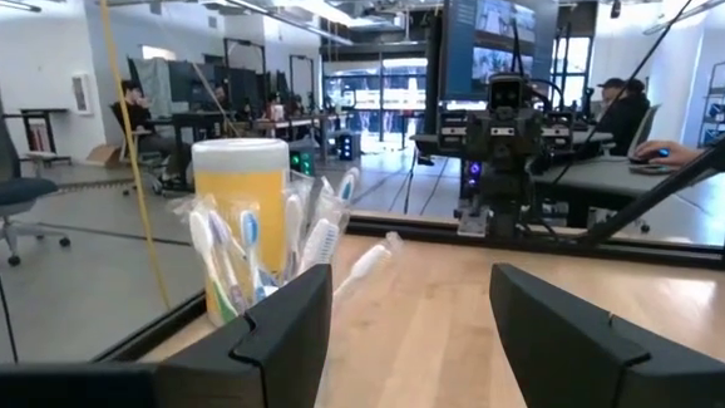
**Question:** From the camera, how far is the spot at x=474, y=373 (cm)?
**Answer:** 38.9 centimetres.

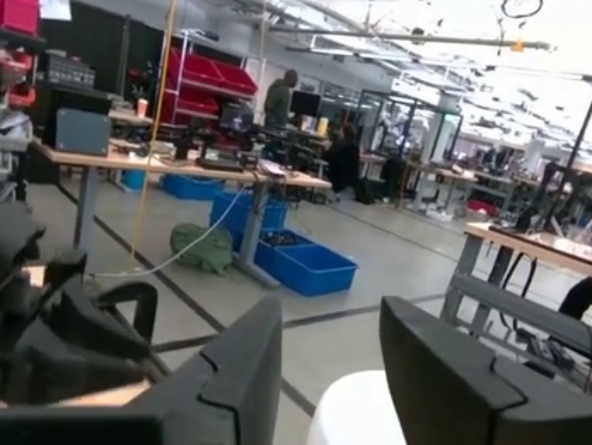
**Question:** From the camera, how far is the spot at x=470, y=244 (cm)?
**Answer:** 251.4 centimetres.

